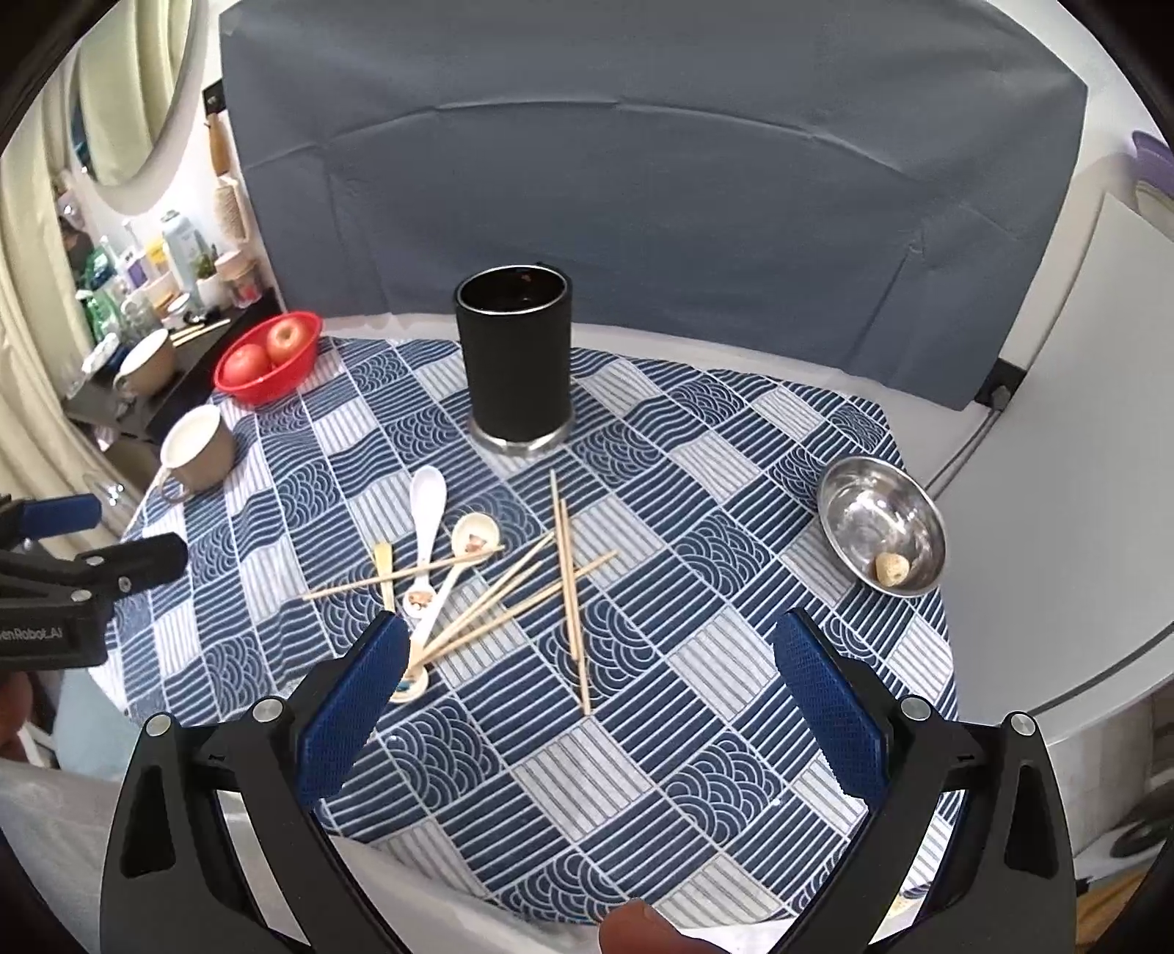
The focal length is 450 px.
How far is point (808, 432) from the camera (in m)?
0.487
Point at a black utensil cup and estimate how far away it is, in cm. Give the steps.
Location: (532, 372)
Edge pixels: (464, 359), (569, 359)
Apparent size = 569 - 464 = 105 px
True size ≈ 9.6 cm
Distance = focal length × true size / apparent size = 450 × 9.6 / 105 = 41.1 cm
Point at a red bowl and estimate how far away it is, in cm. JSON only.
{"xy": [287, 376], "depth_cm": 48.2}
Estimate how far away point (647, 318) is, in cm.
56.1
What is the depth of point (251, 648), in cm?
31.0
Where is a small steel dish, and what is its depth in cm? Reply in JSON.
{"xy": [874, 508], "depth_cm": 40.9}
